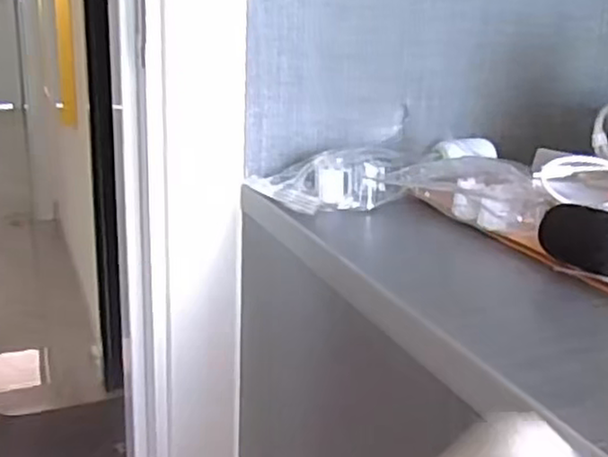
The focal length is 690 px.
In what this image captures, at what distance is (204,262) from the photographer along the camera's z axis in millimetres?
514

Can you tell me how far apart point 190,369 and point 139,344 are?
5.5cm

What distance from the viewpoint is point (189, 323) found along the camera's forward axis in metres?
0.529

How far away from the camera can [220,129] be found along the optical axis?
48.9 centimetres

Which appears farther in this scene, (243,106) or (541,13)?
(541,13)

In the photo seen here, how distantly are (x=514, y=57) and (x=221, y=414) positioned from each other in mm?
378

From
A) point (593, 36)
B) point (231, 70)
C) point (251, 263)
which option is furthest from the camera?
point (593, 36)

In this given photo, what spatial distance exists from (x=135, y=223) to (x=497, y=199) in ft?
0.927

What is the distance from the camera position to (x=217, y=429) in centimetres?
56.6

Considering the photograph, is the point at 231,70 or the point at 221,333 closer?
the point at 231,70

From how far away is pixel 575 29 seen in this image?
578 millimetres

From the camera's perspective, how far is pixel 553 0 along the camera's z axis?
55.8cm

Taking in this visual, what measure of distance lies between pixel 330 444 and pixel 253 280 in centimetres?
16.5

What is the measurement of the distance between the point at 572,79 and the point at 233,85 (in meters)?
0.307

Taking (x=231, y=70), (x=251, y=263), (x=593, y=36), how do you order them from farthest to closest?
1. (x=593, y=36)
2. (x=251, y=263)
3. (x=231, y=70)

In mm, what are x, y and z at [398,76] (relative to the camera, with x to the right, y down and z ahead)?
(73, -117, 527)

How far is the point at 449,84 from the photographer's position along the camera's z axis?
0.544 m

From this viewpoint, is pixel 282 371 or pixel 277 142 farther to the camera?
pixel 282 371

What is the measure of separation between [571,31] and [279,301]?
0.337m

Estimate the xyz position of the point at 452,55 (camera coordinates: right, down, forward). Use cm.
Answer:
(11.7, -13.7, 53.8)

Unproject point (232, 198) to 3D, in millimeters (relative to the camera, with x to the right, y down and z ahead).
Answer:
(-52, -22, 506)

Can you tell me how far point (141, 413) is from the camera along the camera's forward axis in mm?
584

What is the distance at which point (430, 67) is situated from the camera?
1.752 ft
